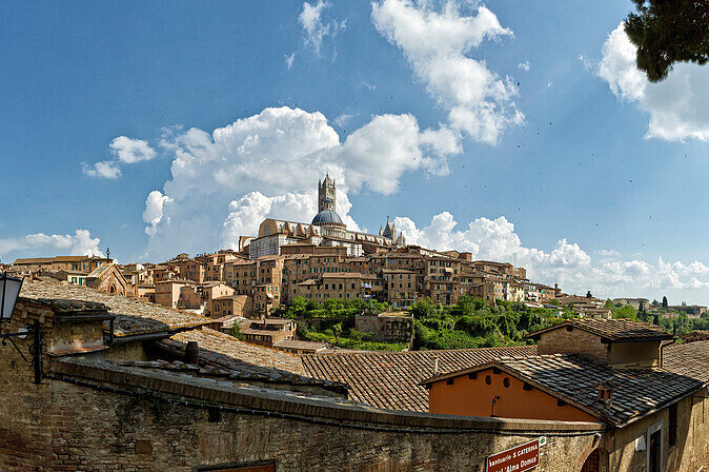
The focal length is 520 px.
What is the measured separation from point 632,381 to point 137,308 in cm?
1370

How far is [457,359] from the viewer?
20808 millimetres

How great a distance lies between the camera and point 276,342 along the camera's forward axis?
181ft

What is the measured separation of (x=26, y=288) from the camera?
9.81 metres

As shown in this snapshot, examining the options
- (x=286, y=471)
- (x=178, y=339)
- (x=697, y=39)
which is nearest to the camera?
(x=286, y=471)

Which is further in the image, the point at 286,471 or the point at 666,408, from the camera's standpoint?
the point at 666,408

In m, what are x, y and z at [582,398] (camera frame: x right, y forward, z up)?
(5.20, 13.05, -3.82)

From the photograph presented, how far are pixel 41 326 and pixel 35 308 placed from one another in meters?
0.22

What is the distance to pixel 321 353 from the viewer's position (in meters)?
21.7

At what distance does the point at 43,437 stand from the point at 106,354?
138cm

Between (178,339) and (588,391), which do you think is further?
(588,391)

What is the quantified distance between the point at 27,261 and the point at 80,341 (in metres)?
79.2

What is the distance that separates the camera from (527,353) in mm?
21920

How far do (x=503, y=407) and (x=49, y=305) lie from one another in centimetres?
1189

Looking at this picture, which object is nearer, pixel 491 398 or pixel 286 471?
pixel 286 471

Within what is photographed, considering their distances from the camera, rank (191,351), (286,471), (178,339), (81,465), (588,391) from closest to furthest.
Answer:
(81,465) → (286,471) → (191,351) → (178,339) → (588,391)

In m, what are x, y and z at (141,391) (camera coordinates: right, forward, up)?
(-2.36, 5.44, -1.71)

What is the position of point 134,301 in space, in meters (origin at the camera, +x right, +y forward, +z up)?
(-5.98, 13.28, -1.78)

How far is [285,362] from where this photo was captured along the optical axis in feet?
48.3

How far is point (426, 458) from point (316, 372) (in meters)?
10.2

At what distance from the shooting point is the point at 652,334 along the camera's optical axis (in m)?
18.1

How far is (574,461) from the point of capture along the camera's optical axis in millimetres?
11118

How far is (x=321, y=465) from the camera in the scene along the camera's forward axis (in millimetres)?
6538
